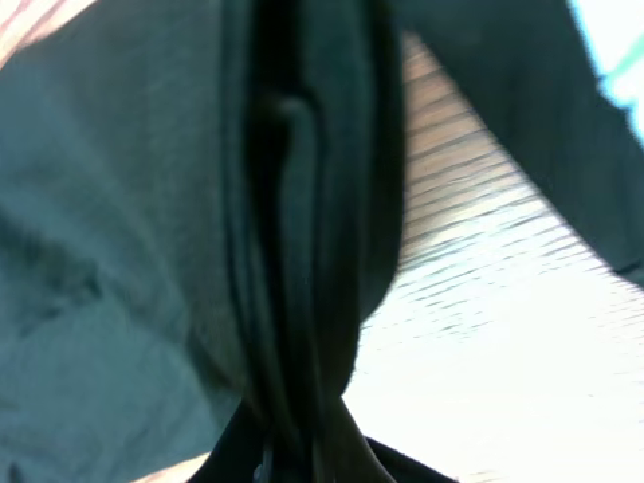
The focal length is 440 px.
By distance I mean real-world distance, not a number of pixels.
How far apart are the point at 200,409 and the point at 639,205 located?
22.7 centimetres

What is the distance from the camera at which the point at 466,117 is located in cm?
16.1

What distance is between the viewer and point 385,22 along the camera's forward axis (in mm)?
149

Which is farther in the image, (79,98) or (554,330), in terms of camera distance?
(554,330)

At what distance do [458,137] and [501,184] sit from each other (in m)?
0.03

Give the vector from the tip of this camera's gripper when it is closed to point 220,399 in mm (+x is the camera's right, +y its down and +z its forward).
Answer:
(-49, 53, 143)

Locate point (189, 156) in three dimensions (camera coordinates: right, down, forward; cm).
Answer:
(-5.6, -3.6, 18.0)

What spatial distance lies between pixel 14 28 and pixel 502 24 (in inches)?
7.31

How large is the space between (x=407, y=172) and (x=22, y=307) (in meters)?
0.22

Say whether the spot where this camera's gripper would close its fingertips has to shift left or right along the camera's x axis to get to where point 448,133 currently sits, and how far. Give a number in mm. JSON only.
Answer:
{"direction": "right", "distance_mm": 54}

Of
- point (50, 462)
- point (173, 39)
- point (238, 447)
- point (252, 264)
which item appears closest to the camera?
point (238, 447)

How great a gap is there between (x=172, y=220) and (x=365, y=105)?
9.9cm

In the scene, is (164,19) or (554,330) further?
(554,330)

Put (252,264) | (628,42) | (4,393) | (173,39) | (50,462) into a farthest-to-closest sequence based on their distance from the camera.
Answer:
(50,462) > (4,393) > (252,264) > (173,39) > (628,42)

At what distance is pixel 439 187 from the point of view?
0.17m

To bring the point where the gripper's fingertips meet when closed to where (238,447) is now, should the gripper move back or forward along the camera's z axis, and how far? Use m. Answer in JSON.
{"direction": "back", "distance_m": 0.033}

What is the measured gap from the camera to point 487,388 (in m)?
0.22

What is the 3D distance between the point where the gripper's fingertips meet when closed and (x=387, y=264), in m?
0.11

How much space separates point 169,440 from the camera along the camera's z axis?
258 millimetres

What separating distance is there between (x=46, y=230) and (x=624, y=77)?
0.814 feet

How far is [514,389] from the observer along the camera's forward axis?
0.21 metres

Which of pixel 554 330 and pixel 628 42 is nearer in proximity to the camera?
pixel 628 42

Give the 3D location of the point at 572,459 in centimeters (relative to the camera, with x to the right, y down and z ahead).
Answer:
(12.8, 11.2, 23.1)

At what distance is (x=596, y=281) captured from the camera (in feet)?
0.60

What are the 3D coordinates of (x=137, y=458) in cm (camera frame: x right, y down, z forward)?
(-11.9, 13.9, 27.1)

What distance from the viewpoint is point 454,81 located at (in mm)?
155

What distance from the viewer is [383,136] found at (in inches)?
6.59
